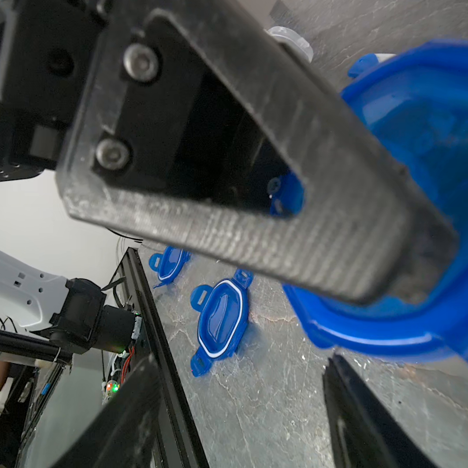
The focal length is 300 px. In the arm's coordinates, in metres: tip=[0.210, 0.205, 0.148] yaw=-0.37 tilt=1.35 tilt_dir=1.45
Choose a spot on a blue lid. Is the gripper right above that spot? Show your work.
Blue lid: pixel (219, 301)
Spot straight below the gripper: (435, 431)
Error right in the image ≈ -0.196 m
Error up in the image ≈ 0.144 m
Image right, in the arm's axes = (cos(yaw), sin(yaw)) = (cos(-0.37), sin(-0.37)) = (0.932, -0.362)
Image up, in the arm's axes = (-sin(yaw), cos(yaw)) = (0.362, 0.932)
Move = error right × image right + error up × image up = -0.196 × (0.932, -0.362) + 0.144 × (0.362, 0.932) = (-0.131, 0.205) m
Goal = tip + move = (0.210, 0.205) + (-0.131, 0.205) = (0.079, 0.410) m
Length of the move = √((-0.131)² + 0.205²) = 0.243 m
Lined up (within 0.02 m)? 0.243 ≥ 0.02, so no
